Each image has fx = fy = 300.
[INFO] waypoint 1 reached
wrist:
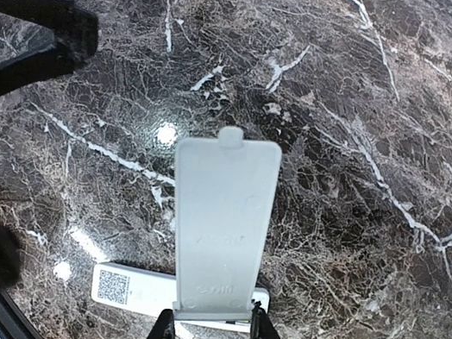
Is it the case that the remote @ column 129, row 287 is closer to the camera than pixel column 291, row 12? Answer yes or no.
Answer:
yes
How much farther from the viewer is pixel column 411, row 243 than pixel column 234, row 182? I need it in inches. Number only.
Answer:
6.4
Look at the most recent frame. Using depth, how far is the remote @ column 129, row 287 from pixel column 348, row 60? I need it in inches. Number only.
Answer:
11.7
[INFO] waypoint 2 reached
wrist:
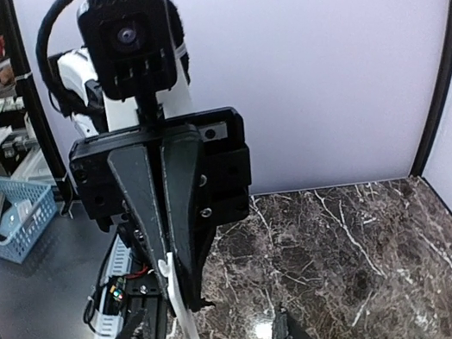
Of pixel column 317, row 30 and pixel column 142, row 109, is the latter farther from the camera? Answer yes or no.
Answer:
no
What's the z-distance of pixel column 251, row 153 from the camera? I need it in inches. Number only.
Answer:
27.8
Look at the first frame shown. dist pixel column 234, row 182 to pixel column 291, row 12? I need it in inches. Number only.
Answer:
11.4
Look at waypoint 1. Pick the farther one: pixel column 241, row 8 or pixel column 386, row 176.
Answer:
pixel column 241, row 8
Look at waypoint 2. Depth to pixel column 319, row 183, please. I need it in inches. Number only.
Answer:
30.6
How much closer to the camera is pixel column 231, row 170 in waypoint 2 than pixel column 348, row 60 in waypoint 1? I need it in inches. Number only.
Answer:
3.8
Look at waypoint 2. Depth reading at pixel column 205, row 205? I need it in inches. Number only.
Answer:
6.4
